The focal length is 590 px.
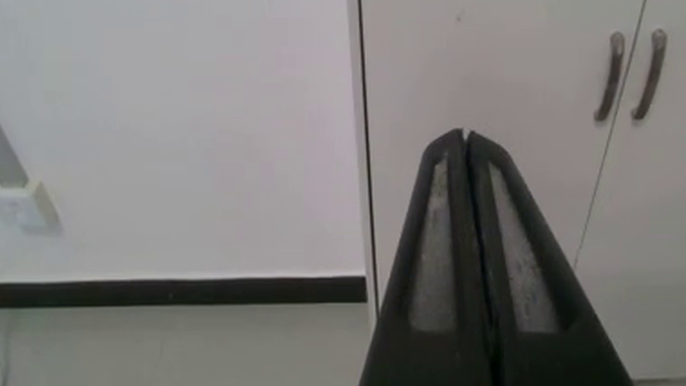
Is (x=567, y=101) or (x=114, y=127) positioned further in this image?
(x=114, y=127)

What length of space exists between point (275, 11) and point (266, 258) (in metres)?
0.44

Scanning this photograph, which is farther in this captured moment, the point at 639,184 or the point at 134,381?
the point at 134,381

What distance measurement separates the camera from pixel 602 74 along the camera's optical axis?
46.9cm

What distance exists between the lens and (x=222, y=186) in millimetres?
915

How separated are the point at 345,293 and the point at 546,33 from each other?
68.8 cm

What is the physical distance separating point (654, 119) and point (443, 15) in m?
0.22

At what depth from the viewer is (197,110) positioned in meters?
0.83

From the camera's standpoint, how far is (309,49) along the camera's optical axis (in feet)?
2.47

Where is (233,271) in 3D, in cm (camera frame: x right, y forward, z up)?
(-18.1, 103.4, -13.1)

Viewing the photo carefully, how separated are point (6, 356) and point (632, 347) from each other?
0.98 metres

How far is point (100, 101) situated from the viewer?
828 mm

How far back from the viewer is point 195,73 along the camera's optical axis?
788mm

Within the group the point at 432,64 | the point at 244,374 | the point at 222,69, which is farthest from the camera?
the point at 244,374

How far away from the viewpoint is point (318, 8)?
2.348ft

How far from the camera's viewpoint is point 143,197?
36.91 inches

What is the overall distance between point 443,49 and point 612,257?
0.32 m

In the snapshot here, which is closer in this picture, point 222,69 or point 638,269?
point 638,269

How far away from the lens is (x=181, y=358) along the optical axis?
40.15 inches

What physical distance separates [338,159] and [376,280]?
0.27 metres

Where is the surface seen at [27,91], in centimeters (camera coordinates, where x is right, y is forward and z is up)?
(-40.8, 82.5, 13.4)

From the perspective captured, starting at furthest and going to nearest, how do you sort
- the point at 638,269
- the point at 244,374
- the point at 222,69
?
the point at 244,374 → the point at 222,69 → the point at 638,269

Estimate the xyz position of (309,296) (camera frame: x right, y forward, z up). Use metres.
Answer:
(-0.055, 1.056, -0.180)
